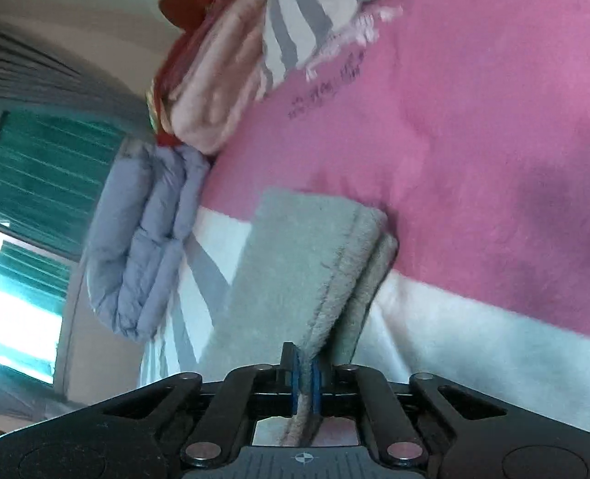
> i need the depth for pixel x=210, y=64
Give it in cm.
roughly 71.9 centimeters
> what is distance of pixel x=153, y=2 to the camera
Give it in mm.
roughly 1063 millimeters
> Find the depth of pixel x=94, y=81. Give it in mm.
roughly 1386 millimeters
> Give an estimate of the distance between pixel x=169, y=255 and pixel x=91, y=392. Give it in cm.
roughly 137.5 centimeters
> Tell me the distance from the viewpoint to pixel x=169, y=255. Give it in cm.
roughly 81.0 centimeters
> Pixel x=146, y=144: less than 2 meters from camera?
yes
